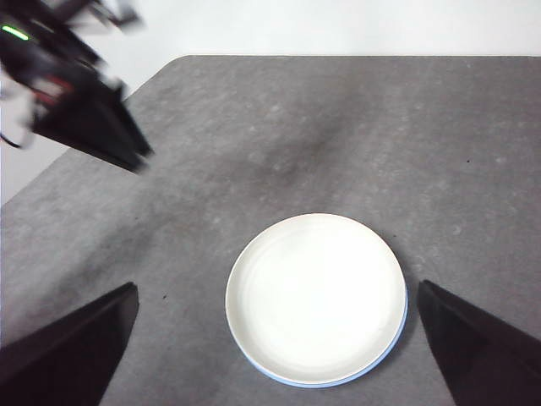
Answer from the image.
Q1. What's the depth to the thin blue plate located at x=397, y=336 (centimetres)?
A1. I'd say 38.6 centimetres.

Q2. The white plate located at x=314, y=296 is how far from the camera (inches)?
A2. Somewhere near 17.8 inches.

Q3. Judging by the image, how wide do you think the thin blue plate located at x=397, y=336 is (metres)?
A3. The thin blue plate located at x=397, y=336: about 0.202 metres.

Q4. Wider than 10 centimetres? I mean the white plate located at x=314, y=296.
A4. yes

